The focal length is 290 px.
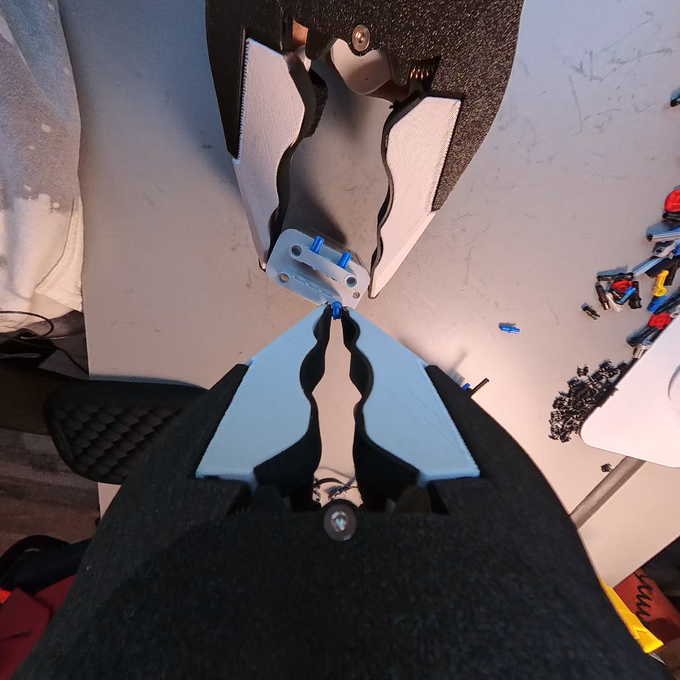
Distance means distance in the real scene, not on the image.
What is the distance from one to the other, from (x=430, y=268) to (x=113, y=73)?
0.251 metres

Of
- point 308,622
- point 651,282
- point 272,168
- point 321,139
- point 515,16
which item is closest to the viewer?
point 308,622

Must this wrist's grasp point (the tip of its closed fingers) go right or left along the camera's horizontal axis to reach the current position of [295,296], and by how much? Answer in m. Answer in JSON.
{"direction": "left", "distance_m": 0.038}

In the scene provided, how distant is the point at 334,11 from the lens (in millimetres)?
87

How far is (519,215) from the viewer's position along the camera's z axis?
0.219m

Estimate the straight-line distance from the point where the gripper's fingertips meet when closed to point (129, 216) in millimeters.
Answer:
188

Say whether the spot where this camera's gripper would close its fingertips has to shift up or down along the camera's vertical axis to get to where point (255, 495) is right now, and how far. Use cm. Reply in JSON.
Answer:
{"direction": "down", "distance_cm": 4.7}

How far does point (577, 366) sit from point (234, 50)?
0.345 m

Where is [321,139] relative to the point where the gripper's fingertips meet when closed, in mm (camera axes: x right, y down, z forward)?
(-13, -124, 44)

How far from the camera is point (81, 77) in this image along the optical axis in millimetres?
181

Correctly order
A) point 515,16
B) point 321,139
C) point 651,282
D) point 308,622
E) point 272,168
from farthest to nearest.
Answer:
point 651,282 > point 321,139 > point 272,168 > point 515,16 > point 308,622

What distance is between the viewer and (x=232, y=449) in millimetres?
69

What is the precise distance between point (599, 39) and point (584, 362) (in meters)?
0.242

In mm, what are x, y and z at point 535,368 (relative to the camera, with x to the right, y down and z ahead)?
(190, 27, 278)

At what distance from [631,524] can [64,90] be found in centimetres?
71.0

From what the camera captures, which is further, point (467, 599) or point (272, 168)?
point (272, 168)

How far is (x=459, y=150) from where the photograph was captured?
4.47 inches

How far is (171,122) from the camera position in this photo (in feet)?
0.628

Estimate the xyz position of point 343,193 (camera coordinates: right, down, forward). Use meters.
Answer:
(0.002, -0.108, 0.211)

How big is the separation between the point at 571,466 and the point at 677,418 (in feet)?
0.367

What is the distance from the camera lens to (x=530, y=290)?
24.5 cm

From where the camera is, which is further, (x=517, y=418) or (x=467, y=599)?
(x=517, y=418)

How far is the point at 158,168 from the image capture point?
203 mm

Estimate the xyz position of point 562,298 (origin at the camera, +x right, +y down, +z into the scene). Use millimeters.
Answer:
(193, -36, 248)

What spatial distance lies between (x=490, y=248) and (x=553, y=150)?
0.073 meters

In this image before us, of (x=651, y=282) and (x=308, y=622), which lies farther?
(x=651, y=282)

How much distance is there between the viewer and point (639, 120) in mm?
195
